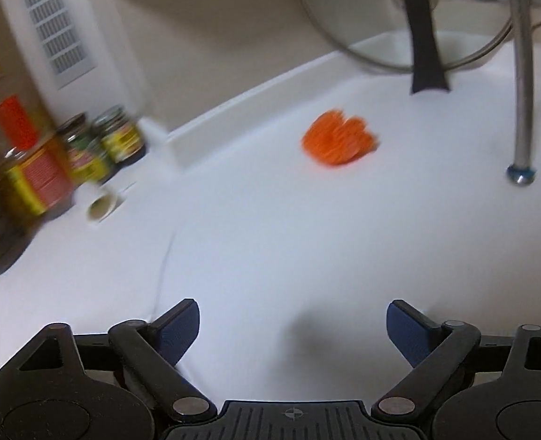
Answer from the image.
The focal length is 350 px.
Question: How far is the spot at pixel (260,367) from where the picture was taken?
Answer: Around 0.214 m

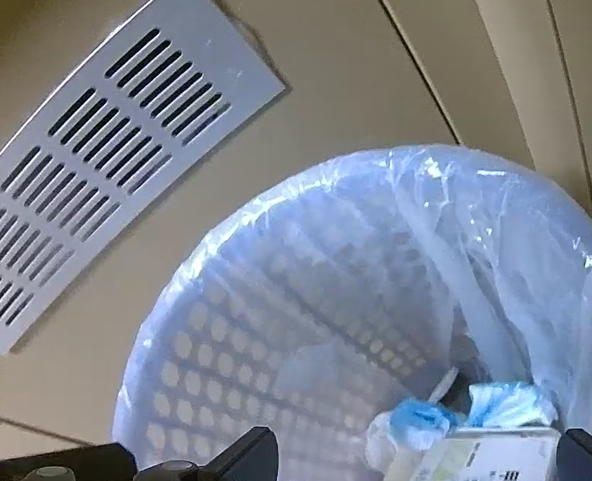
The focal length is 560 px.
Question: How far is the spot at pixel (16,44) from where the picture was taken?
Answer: Around 0.202 m

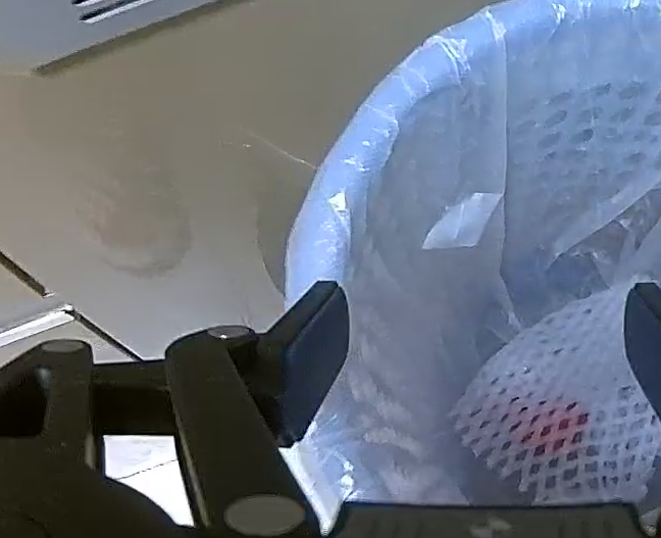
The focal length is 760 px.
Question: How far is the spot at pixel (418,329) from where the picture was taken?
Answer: Around 0.327 m

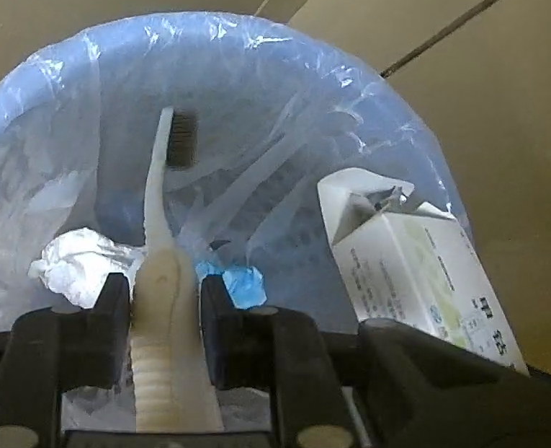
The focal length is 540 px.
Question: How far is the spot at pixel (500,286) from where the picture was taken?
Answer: Around 0.306 m

